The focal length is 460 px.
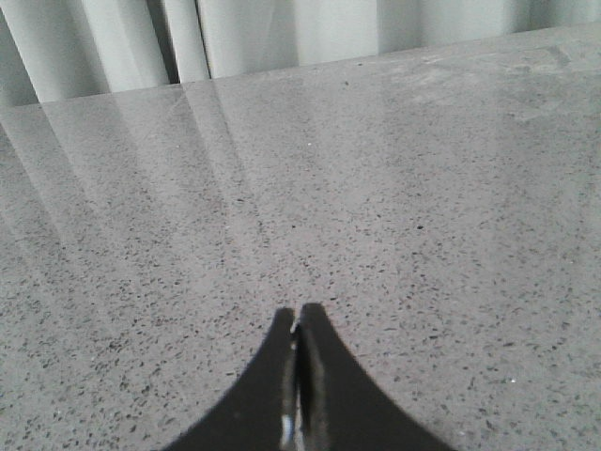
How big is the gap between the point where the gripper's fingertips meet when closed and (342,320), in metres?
0.095

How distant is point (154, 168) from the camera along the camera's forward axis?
39.6cm

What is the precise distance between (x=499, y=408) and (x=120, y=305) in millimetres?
182

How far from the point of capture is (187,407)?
181mm

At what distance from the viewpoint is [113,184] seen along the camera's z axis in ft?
1.245

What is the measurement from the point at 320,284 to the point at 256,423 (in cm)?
16.6

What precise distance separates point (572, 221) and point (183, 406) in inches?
8.27

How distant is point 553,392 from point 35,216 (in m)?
0.349

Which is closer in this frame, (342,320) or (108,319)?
(342,320)

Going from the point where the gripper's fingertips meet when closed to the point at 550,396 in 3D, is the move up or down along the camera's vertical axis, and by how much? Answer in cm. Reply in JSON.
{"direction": "down", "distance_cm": 3.1}

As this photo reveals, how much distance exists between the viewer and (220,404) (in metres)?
0.073

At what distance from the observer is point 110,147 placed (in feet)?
1.508

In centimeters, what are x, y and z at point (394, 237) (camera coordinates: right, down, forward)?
(5.4, 1.2, 25.6)

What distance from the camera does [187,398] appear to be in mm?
185

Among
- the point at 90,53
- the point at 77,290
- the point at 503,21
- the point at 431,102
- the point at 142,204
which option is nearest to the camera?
the point at 77,290

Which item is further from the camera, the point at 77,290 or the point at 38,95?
the point at 38,95

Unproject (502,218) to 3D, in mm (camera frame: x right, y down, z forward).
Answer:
(113, 2, 255)

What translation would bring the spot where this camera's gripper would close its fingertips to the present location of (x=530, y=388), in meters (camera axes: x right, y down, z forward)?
(0.080, 0.030, 0.049)

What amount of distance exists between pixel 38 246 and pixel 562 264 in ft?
1.017

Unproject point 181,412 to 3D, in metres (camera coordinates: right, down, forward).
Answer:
(-0.045, 0.076, 0.180)

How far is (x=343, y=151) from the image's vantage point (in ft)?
1.200

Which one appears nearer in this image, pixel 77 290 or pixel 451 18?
pixel 77 290

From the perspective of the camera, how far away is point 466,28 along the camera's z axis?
23.81 inches

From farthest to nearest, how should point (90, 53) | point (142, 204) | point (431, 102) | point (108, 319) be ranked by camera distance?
point (90, 53) > point (431, 102) > point (142, 204) > point (108, 319)

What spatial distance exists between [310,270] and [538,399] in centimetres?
11.7

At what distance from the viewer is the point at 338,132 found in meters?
0.402

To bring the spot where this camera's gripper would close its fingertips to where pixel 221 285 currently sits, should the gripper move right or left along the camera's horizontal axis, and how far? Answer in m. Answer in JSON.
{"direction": "left", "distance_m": 0.043}
